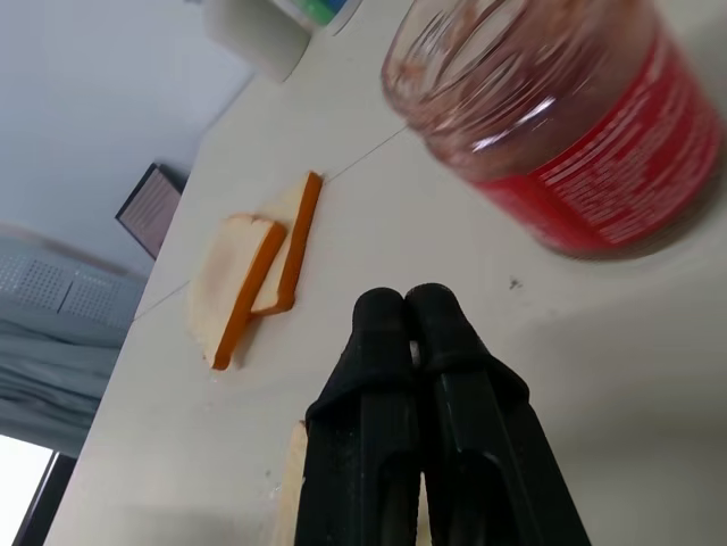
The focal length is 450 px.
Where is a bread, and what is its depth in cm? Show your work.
Location: (228, 281)
Opposite edges: (201, 344), (256, 218)
Size in pixels = sqrt((256 - 201)^2 + (344 - 218)^2) = 137 px
True size ≈ 10.4 cm
Distance = focal length * true size / size in pixels = 450 * 10.4 / 137 = 34.2 cm
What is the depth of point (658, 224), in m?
0.122
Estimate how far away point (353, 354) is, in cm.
7.4
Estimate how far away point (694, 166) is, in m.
0.114
